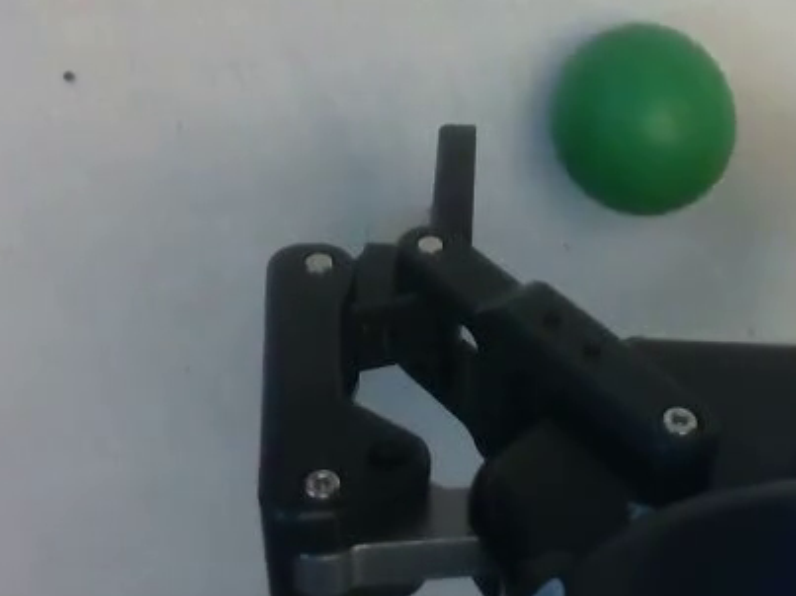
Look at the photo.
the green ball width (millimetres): 41
